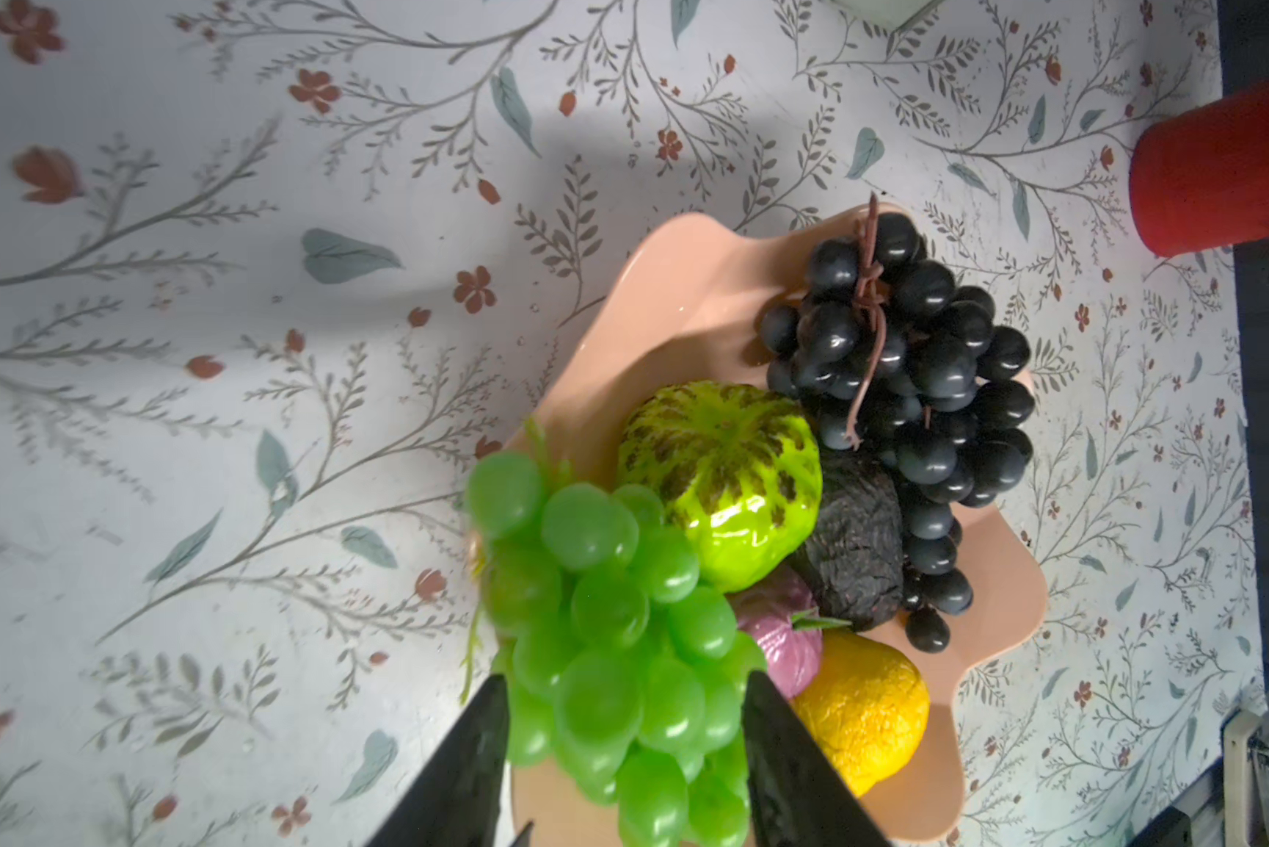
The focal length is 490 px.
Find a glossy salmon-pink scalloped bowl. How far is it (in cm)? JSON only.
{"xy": [699, 281], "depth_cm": 18.0}
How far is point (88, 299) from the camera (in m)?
0.155
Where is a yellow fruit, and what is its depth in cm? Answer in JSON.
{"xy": [865, 707], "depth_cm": 18.7}
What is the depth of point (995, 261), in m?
0.304
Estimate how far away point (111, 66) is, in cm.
15.5
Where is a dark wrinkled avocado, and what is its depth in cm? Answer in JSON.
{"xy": [845, 560], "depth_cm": 19.4}
